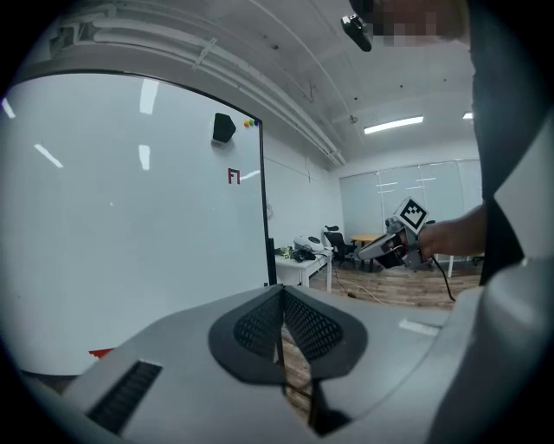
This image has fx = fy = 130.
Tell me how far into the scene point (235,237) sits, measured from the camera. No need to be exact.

0.4 metres.

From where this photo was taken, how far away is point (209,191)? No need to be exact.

0.4 metres.

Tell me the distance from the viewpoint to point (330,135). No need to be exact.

2.6 metres.

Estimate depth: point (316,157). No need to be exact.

3.0 metres.

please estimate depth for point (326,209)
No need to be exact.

3.2 metres.

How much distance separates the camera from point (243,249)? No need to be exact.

0.5 metres.

